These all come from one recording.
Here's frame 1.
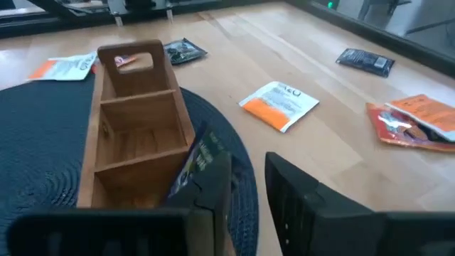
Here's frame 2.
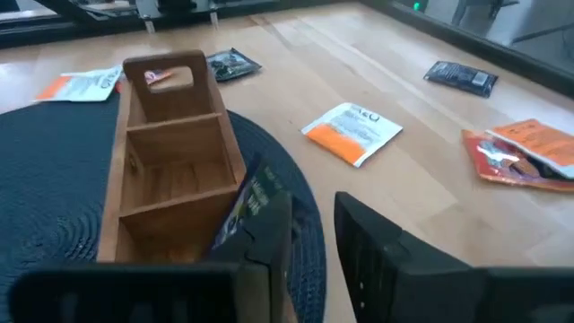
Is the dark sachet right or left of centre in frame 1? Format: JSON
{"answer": "right"}
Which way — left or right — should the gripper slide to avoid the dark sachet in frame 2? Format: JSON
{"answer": "left"}
